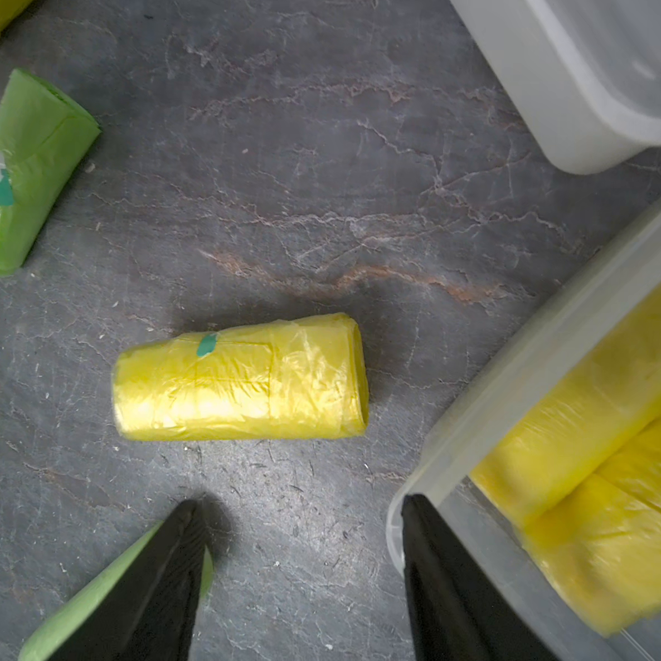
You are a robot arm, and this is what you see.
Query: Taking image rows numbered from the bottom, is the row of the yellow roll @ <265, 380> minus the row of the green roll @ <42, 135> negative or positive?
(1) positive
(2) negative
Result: 2
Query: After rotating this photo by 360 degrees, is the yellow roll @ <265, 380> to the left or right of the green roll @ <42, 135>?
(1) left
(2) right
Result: 2
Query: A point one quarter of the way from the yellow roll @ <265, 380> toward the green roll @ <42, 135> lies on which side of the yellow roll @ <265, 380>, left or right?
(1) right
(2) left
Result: 2
